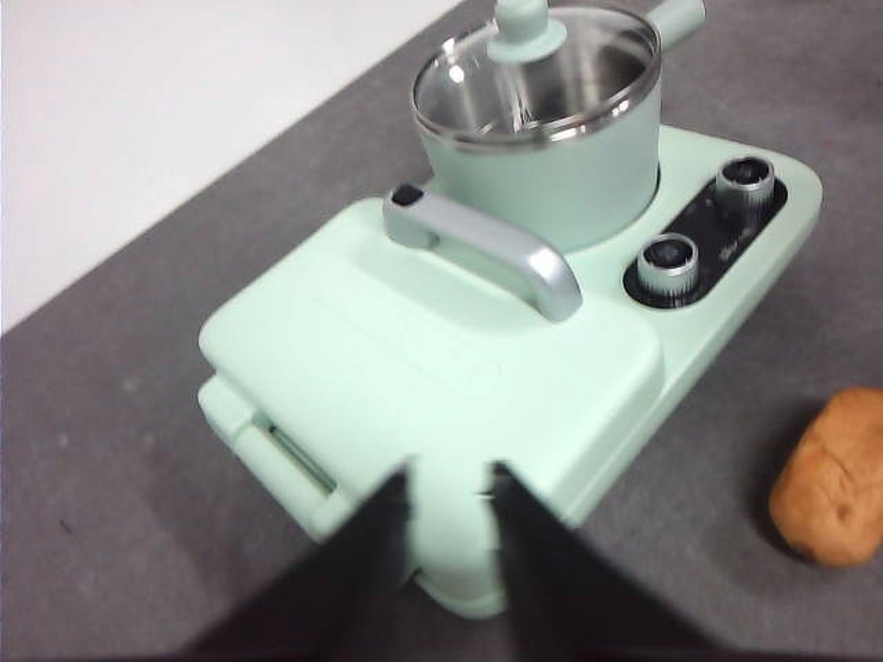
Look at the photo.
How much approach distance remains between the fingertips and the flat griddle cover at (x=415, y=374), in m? The flat griddle cover at (x=415, y=374): 0.199 m.
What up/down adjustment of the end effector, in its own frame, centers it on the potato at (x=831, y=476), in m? The gripper should go 0.089 m down.
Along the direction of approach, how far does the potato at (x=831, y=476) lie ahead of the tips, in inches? Close to 5.4 in.
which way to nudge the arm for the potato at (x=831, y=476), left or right For the potato at (x=831, y=476), it's right.
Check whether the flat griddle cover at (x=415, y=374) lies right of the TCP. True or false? False.
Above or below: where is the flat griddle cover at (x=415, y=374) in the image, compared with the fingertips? The flat griddle cover at (x=415, y=374) appears above the fingertips in the image.
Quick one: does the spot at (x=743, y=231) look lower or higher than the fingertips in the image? In the image, the spot at (x=743, y=231) appears higher than the fingertips.
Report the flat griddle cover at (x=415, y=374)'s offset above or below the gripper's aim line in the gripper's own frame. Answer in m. Move the gripper 0.067 m down.
